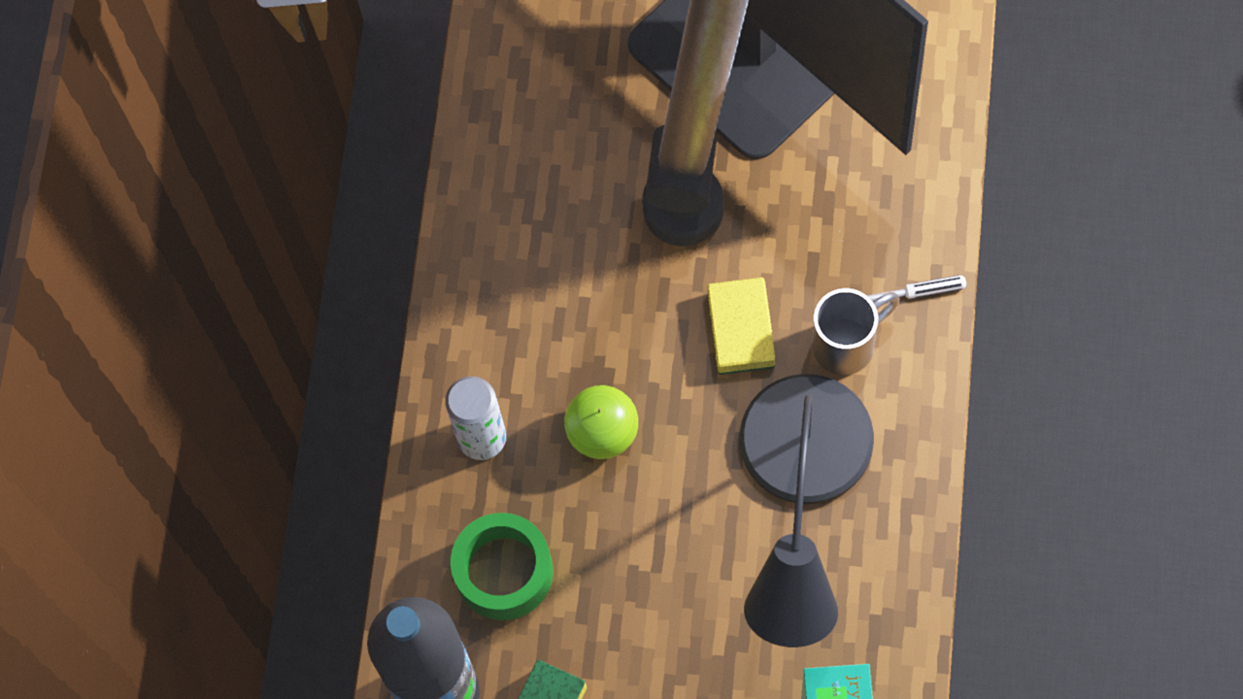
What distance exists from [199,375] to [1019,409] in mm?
1229

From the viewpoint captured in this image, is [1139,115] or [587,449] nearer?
[587,449]

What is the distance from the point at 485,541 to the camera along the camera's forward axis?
9.547 ft

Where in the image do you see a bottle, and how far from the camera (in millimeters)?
[420,652], 2606 millimeters

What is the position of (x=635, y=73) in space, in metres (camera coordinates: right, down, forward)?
(0.016, -0.315, 3.096)

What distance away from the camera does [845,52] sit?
9.250 feet

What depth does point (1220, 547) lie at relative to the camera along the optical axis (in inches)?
148.11

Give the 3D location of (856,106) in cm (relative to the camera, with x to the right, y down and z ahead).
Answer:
(25.2, -26.0, 290.8)

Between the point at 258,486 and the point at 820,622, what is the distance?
1.221 meters

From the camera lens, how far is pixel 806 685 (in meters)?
2.670

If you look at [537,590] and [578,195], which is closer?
[537,590]

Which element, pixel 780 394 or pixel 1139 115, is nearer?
pixel 780 394

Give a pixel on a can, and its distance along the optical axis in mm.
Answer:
(475, 417), 2826 mm

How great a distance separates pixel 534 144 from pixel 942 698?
30.46 inches

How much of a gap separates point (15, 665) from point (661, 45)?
103.5cm

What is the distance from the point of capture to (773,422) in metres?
2.931

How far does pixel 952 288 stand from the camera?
2979 mm

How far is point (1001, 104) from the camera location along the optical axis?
13.122ft

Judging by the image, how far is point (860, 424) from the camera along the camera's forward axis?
2925 mm
